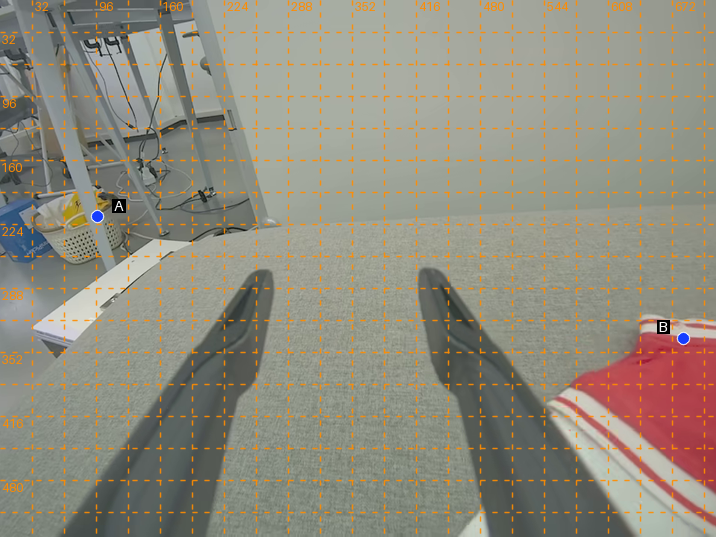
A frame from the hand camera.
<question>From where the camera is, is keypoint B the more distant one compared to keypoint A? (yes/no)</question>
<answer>no</answer>
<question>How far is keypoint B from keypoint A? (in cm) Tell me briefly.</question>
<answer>A straight line from keypoint B to keypoint A would be 117.1 cm long.</answer>
